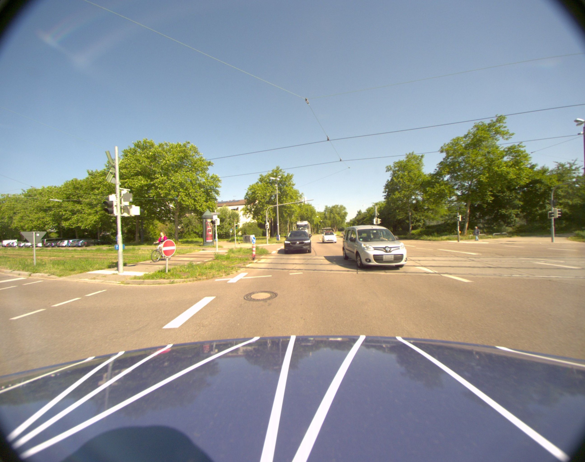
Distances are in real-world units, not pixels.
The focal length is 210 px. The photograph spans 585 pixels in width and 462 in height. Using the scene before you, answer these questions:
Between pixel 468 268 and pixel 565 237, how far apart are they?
24.8 m

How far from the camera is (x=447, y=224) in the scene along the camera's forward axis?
37.8 metres

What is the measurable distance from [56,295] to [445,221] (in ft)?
159

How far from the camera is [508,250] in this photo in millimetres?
13294

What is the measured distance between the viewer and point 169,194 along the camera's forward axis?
94.1 feet

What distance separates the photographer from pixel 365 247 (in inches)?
336

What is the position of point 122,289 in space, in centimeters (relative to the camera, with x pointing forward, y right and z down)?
(635, -529, 174)

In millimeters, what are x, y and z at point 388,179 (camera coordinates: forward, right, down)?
(36513, 16876, -9493)

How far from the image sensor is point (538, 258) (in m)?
9.73

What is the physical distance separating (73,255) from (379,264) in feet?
92.2

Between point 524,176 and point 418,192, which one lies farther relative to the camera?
point 418,192

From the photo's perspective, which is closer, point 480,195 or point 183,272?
point 183,272

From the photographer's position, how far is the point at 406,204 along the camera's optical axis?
40.8 metres

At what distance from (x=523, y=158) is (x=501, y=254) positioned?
2197cm

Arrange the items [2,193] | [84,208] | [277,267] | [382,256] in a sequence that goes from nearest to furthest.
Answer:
1. [382,256]
2. [277,267]
3. [84,208]
4. [2,193]

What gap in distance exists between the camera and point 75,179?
146 feet

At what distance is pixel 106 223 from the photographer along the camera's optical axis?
50656 mm

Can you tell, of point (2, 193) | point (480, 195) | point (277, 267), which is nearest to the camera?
point (277, 267)

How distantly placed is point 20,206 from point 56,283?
3274 inches

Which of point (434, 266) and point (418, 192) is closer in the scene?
point (434, 266)

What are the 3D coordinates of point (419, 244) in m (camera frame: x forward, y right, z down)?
(19.26, 11.80, 1.08)

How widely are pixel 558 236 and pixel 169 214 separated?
4989 centimetres

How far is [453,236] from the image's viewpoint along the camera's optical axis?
81.2 ft
